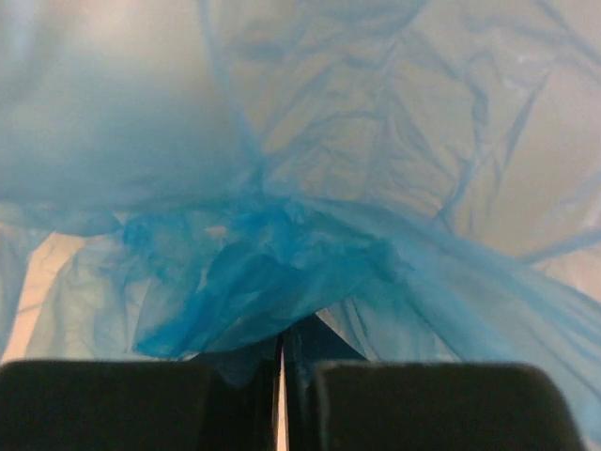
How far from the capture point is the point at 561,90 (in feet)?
0.491

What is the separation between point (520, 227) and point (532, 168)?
0.023 m

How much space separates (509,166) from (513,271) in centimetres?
4.2

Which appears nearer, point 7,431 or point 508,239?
point 7,431

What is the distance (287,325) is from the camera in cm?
9.2

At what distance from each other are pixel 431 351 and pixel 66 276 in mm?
154

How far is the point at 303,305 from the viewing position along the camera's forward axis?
0.357 feet

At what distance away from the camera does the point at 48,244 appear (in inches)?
6.61

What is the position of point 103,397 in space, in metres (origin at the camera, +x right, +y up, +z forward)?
(-0.015, -0.013, 0.031)

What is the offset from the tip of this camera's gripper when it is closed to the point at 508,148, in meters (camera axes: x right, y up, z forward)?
(0.083, 0.048, 0.004)

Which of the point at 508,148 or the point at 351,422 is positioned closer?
the point at 351,422

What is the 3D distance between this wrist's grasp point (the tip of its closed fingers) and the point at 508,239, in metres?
0.089

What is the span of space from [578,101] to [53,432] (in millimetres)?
181

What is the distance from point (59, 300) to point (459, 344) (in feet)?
0.547

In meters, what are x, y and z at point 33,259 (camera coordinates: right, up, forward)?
(-0.114, -0.015, 0.168)

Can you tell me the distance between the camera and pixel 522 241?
0.526ft

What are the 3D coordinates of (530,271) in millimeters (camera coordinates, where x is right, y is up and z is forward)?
(91, -18, 163)

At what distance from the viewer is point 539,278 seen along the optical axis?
0.536ft

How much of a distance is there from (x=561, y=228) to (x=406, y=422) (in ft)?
0.523

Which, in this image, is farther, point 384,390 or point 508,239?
point 508,239

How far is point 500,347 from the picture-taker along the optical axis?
16.9 cm

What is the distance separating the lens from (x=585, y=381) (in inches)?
6.75

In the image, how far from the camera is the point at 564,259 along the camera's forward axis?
0.164 meters
